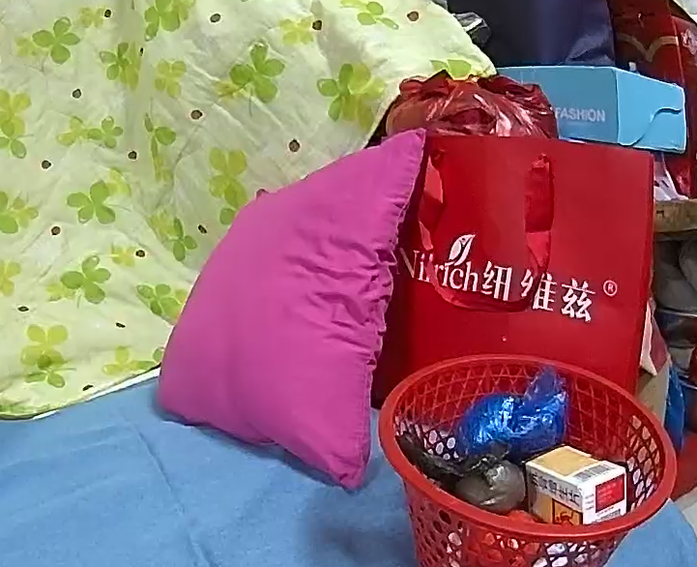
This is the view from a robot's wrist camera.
Looking at this photo, what's the depth of the red paper bag at column 531, row 264 (centimetres)? A rough figure will do. Don't use digits.
Answer: Fifty-eight centimetres
How far is the crumpled blue bag at column 516, row 414 from me, looking through this camera (centimetres)? A rough figure will do. Don't use digits.
Answer: Forty-seven centimetres
In this picture, how far from the camera is the small carton at column 579, row 487 (centimetres)? A rough figure will do. Don't use digits.
Answer: Thirty-eight centimetres
Find the distance between the green clover quilt at column 38, row 138 and the magenta pillow at column 289, row 322. Report lengths in centimetres. A rough figure will do. Don't use digits.
Answer: Seventy-nine centimetres
